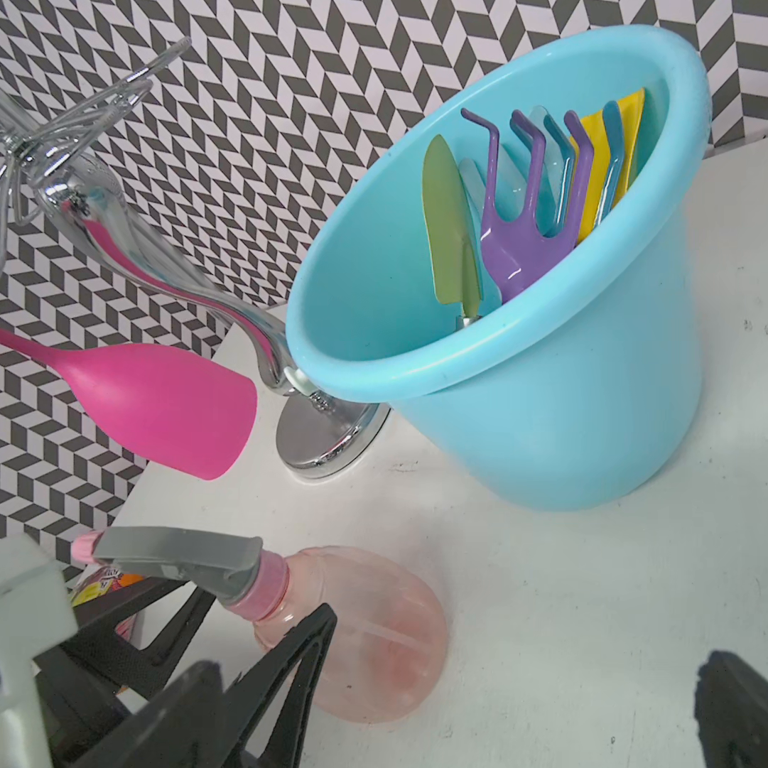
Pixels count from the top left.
To reach the translucent pink spray bottle seen at (364, 642), the hand has to go left.
Counting only the direction the gripper points, the translucent pink spray bottle seen at (364, 642) is ahead of the jaw tips by 4.9 in.
